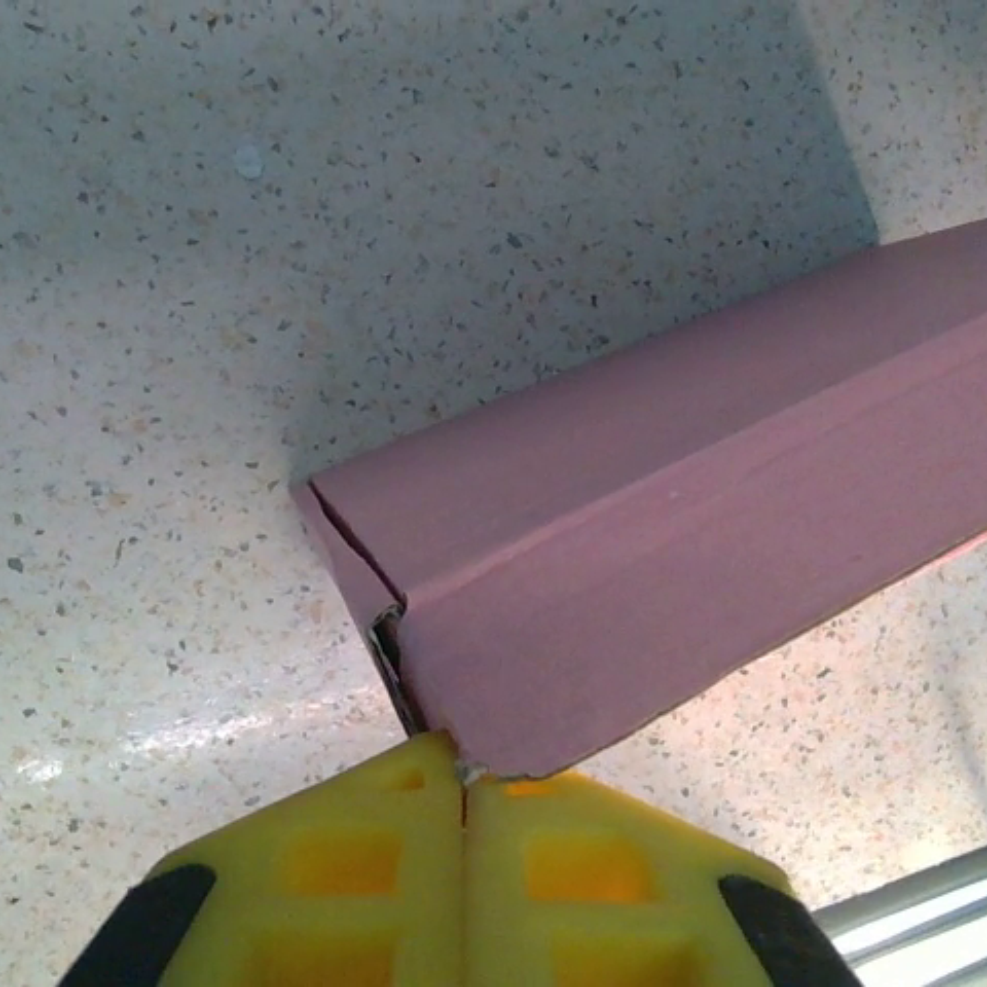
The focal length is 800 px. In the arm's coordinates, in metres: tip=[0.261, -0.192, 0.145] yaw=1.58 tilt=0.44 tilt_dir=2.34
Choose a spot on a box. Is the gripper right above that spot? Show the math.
Box: pixel (566, 556)
Going straight down, the gripper lands at: (309, 536)
Offset right in the picture ≈ 0.016 m
Offset up in the picture ≈ 0.025 m, after correcting for the viewing angle (in raw pixels, the point is below the landing spot)
Picture right, in the arm's axes = (cos(yaw), sin(yaw)) = (cos(1.58), sin(1.58)) = (-0.009, 1.000)
Picture up, in the arm's axes = (-sin(yaw), cos(yaw)) = (-1.000, -0.009)
Move = offset right × picture right + offset up × picture up = 0.016 × (-0.009, 1.000) + 0.025 × (-1.000, -0.009) = (-0.025, 0.016) m
Goal = tip + move = (0.261, -0.192) + (-0.025, 0.016) = (0.236, -0.176) m
Distance to move = √((-0.025)² + 0.016²) = 0.030 m
Lined up (within 0.02 m)? 0.030 ≥ 0.02, so no
